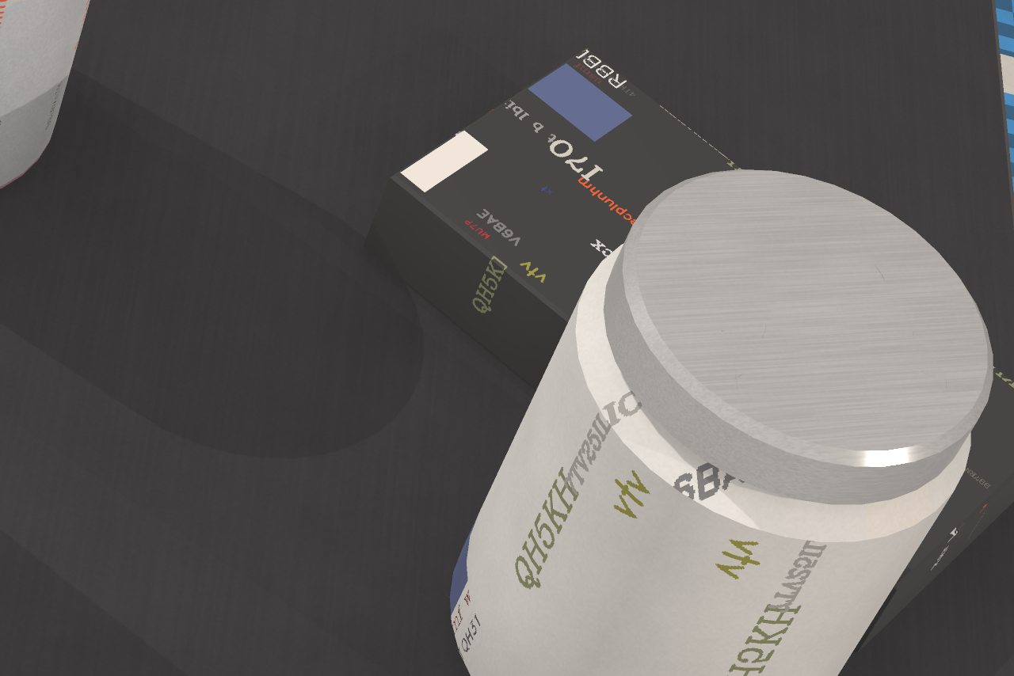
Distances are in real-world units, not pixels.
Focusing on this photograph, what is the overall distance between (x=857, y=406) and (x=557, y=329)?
132mm

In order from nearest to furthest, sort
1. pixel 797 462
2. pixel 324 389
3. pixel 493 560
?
pixel 797 462, pixel 493 560, pixel 324 389

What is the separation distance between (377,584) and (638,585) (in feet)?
0.269

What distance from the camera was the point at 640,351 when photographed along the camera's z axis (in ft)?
1.899

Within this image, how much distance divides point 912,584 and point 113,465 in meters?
0.172

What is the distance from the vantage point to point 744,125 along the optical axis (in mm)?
795

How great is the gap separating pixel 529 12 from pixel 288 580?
0.201 m

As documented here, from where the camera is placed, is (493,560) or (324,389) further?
(324,389)

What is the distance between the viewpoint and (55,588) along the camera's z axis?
2.089 ft

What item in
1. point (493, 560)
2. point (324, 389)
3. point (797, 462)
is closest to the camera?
point (797, 462)

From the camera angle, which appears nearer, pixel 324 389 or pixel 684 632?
pixel 684 632

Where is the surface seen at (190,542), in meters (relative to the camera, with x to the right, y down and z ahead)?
(-0.065, 0.042, 0.655)

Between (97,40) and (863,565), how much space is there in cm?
24.8

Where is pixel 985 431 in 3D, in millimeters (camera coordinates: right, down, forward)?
(106, 21, 712)

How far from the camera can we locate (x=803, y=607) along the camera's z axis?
0.598 meters

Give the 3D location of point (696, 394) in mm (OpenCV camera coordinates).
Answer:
(34, 10, 571)

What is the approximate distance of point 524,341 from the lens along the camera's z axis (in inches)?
27.85

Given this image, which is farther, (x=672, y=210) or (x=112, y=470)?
(x=112, y=470)

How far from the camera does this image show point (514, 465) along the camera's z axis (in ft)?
2.053

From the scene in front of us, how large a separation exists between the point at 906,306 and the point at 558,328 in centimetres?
11.7

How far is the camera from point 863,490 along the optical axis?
0.578 meters

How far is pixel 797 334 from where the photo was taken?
587 millimetres

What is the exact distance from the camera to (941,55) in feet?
2.750
